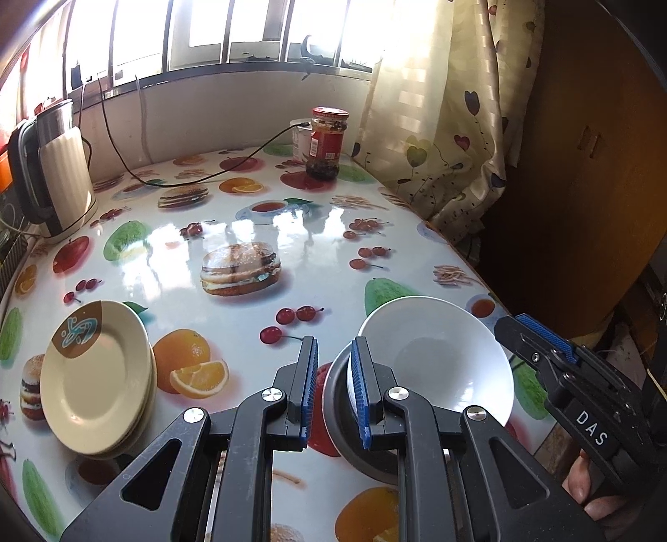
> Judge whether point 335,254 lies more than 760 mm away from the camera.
No.
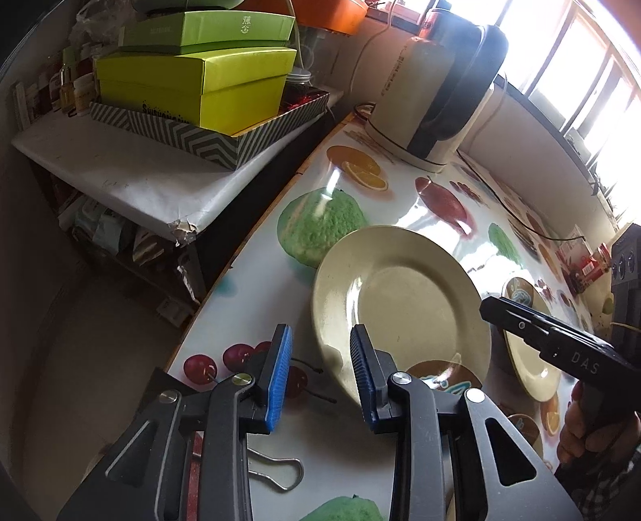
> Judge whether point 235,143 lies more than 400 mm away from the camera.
No.
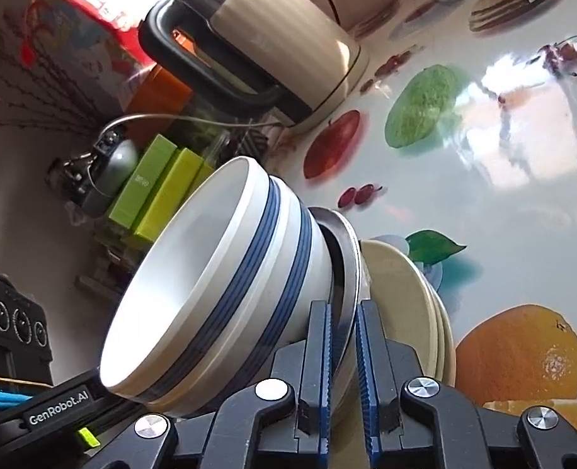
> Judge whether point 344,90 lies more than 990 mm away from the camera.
No.
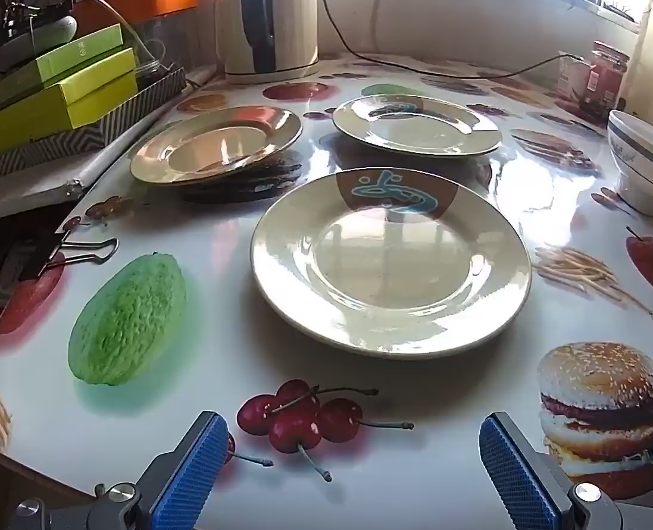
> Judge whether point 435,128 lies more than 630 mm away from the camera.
No.
